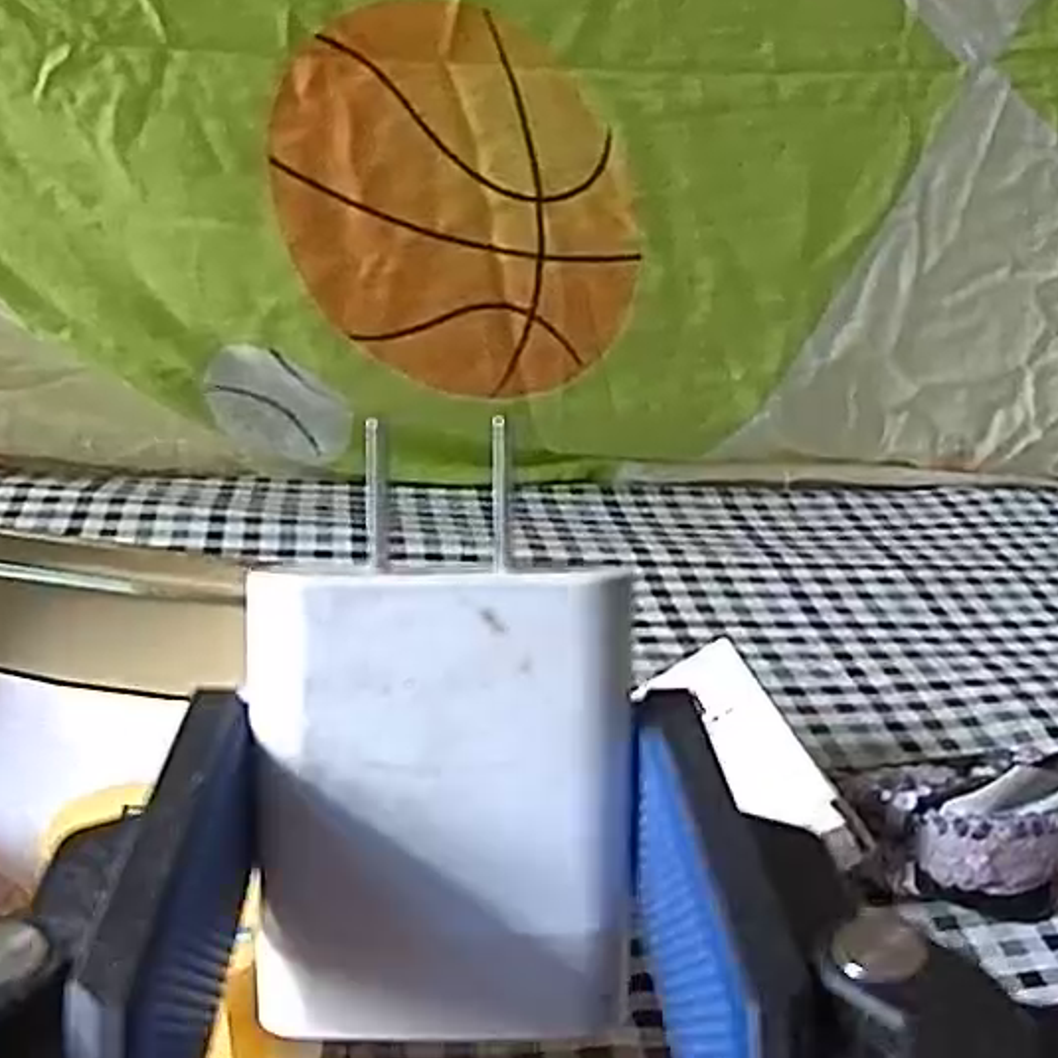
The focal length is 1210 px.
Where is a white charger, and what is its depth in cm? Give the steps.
Location: (445, 792)
Edge pixels: (254, 733), (632, 725)
Span in pixels = sqrt((632 - 254)^2 + (733 - 725)^2) = 378 px
Actual span: about 3.5 cm
Distance from the camera = focal length * actual span / span in pixels = 1210 * 3.5 / 378 = 11.2 cm
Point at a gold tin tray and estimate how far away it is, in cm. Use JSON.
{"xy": [28, 586], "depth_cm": 32.7}
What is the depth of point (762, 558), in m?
0.474
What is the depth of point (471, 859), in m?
0.109
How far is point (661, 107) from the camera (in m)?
0.471
